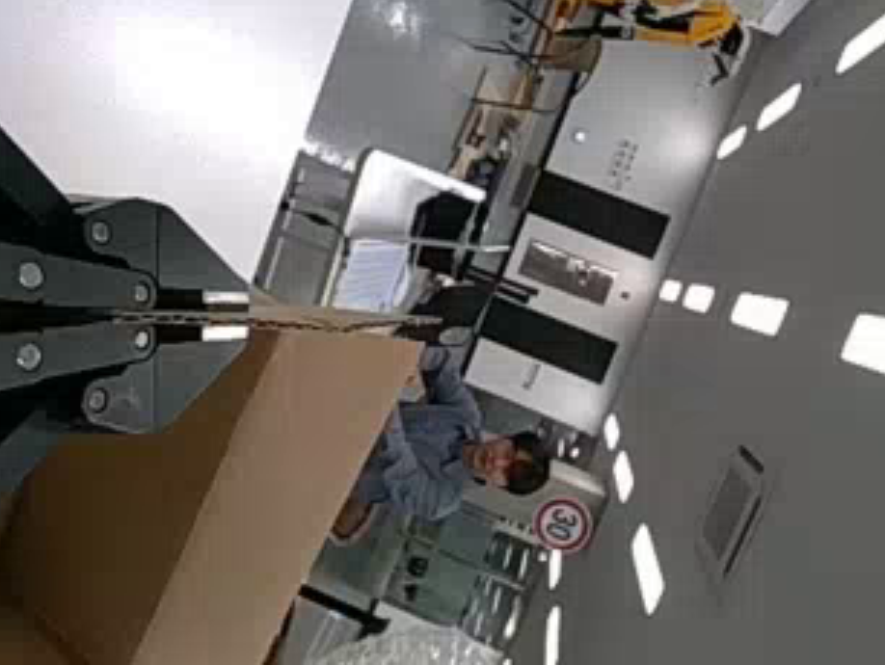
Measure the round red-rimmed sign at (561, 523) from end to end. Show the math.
Real size: about 45.5 cm
Opposite edges: (536, 515), (591, 533)
Apparent size = sqrt((591 - 536)^2 + (533 - 515)^2) = 58 px
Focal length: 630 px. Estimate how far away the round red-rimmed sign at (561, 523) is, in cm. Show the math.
Depth = focal length * real size / apparent size = 630 * 45.5 / 58 = 494.2 cm
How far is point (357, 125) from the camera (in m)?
2.70
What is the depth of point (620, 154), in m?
10.24
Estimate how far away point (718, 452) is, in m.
4.88
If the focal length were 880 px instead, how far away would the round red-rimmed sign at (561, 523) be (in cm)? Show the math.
Depth = focal length * real size / apparent size = 880 * 45.5 / 58 = 690.3 cm
